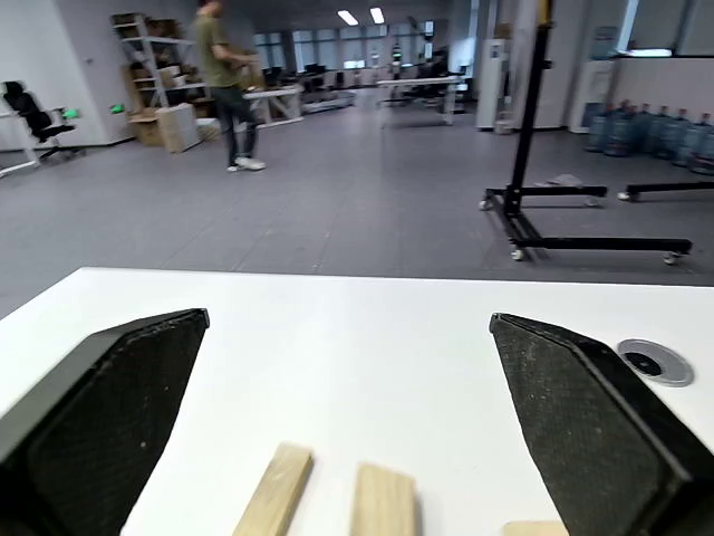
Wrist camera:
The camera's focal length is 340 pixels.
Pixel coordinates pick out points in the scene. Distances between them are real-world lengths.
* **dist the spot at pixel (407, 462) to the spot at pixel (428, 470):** 1.5cm.
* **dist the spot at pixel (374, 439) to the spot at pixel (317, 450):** 4.3cm.
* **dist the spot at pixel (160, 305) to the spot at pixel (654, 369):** 52.1cm.
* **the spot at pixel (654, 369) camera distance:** 29.6cm.
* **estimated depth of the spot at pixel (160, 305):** 42.0cm.
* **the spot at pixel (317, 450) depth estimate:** 25.0cm.
